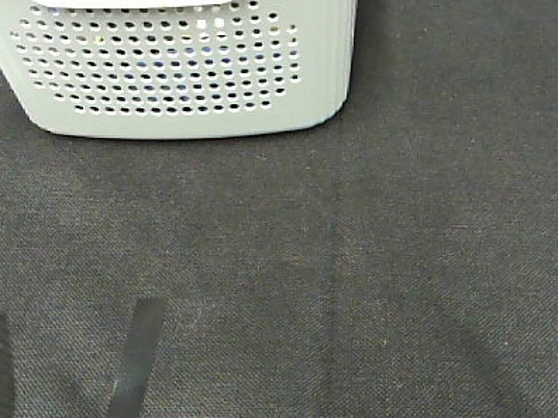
| the spot at pixel (441, 165) depth estimate | 17.5 inches |
| the spot at pixel (240, 185) depth estimate | 17.7 inches |
| the spot at pixel (203, 277) depth estimate | 16.1 inches |
| the spot at pixel (47, 362) depth estimate | 15.0 inches |
| the spot at pixel (509, 197) depth estimate | 16.7 inches |
| the spot at pixel (453, 221) depth estimate | 16.4 inches |
| measured depth of the spot at pixel (197, 239) | 16.7 inches |
